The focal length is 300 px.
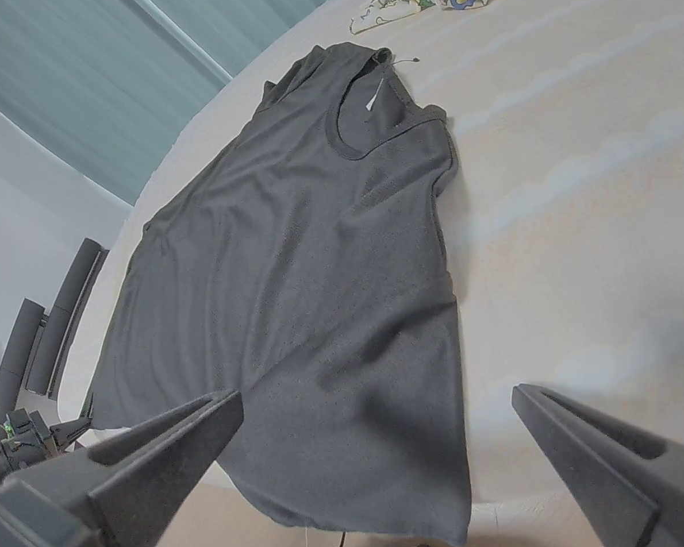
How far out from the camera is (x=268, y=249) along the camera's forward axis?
0.753ft

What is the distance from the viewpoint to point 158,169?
1.168 meters

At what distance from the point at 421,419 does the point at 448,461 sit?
0.020 m

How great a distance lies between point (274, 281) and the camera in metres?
0.204

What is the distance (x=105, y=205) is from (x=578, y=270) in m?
2.916

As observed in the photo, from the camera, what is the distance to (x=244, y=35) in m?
1.279

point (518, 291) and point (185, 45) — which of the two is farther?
point (185, 45)

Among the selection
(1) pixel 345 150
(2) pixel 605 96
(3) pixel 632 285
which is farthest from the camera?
(1) pixel 345 150

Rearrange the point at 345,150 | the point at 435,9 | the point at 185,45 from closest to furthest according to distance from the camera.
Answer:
the point at 345,150
the point at 435,9
the point at 185,45

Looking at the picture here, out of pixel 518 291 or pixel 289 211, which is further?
pixel 289 211

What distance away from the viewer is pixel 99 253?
1.983 m

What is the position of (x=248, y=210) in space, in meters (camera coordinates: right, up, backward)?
(-0.095, 0.062, -0.290)

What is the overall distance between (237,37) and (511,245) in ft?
6.024

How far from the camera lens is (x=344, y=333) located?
14.0 cm

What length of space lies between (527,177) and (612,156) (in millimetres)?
42

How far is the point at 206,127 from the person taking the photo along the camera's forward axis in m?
0.836

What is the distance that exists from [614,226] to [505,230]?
0.046 m

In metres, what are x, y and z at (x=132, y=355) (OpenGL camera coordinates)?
(-0.265, -0.107, -0.332)

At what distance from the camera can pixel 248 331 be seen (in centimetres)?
20.0

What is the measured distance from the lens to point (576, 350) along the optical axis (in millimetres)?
85

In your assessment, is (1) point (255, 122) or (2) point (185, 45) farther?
(2) point (185, 45)

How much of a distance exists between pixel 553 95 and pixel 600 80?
3.0 centimetres

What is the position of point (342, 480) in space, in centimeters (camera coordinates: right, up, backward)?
(-0.1, -9.6, -12.4)
